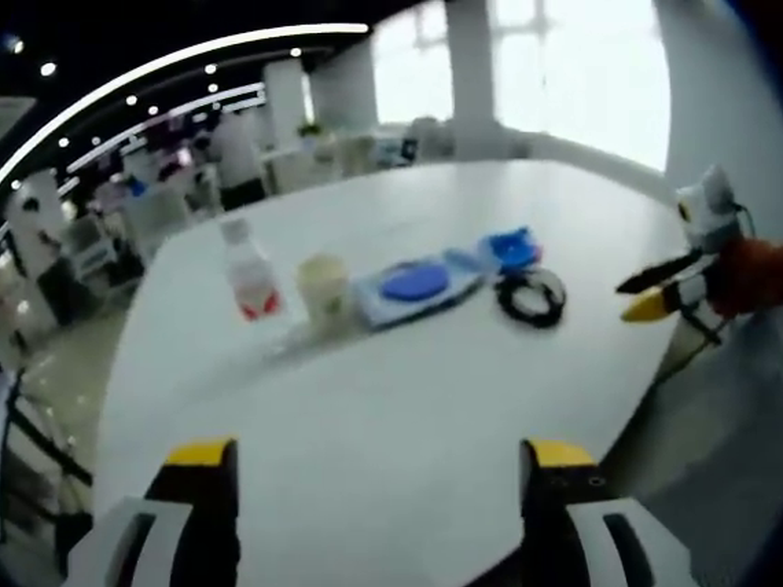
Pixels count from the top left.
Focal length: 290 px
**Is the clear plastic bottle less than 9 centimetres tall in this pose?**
No

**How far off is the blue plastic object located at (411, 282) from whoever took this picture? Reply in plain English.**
The range from the camera to the blue plastic object located at (411, 282) is 42.7 centimetres.

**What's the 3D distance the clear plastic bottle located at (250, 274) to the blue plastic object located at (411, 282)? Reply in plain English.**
The clear plastic bottle located at (250, 274) and the blue plastic object located at (411, 282) sit about 23.3 centimetres from each other.

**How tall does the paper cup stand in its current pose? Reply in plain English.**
The paper cup stands 7.8 centimetres high.

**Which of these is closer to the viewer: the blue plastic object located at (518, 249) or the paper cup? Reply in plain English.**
Of the blue plastic object located at (518, 249) and the paper cup, nearest the camera position is the paper cup.

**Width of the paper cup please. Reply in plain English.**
In reality, the paper cup is 5.5 centimetres wide.

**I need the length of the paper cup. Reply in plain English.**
In the real world, the longest dimension of the paper cup is about 10.0 centimetres.

